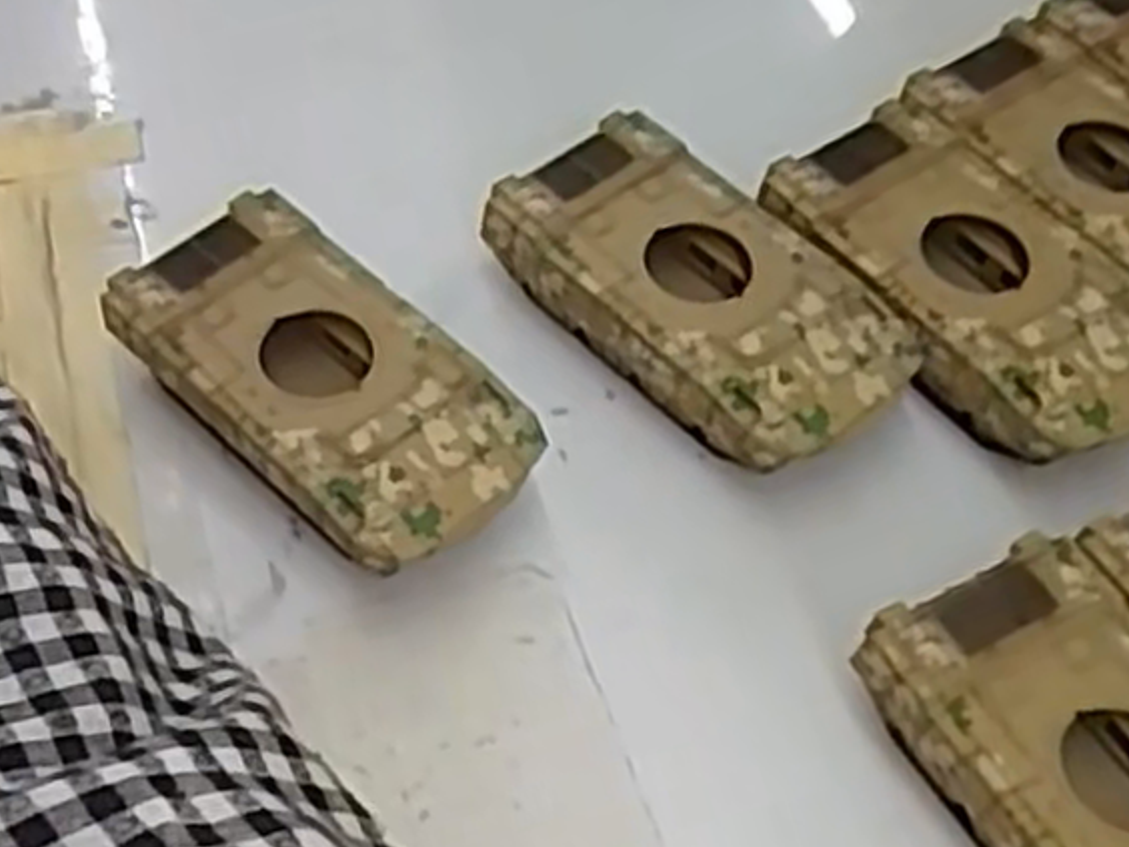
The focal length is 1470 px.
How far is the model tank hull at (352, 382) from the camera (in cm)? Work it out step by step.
Opposite edges: (178, 242), (484, 528)
Actual size ≈ 9.3 cm
Apparent size = √((484 - 178)² + (528 - 242)²) = 419 px
Depth = focal length · actual size / apparent size = 1470 · 9.3 / 419 = 32.6 cm
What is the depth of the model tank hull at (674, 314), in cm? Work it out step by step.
Opposite edges: (540, 164), (856, 429)
Actual size ≈ 9.6 cm
Apparent size = √((856 - 540)² + (429 - 164)²) = 412 px
Depth = focal length · actual size / apparent size = 1470 · 9.6 / 412 = 34.3 cm
